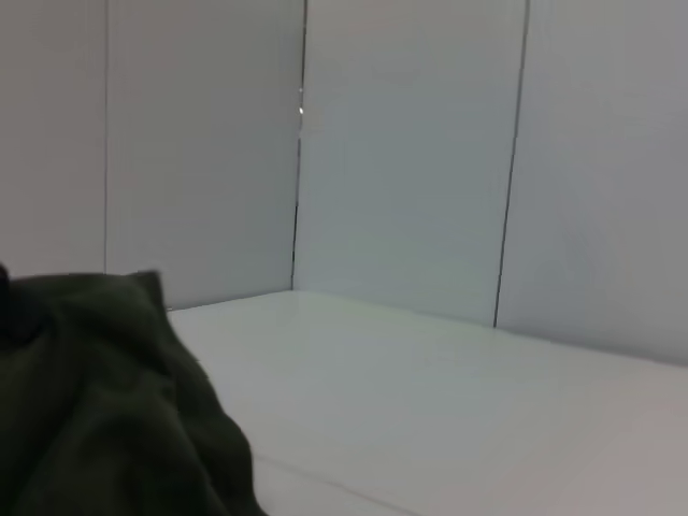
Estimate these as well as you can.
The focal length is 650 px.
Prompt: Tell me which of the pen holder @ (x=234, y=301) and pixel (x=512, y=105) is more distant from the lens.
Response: pen holder not visible

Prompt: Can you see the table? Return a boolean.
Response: true

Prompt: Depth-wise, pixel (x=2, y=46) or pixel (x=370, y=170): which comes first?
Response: pixel (x=2, y=46)

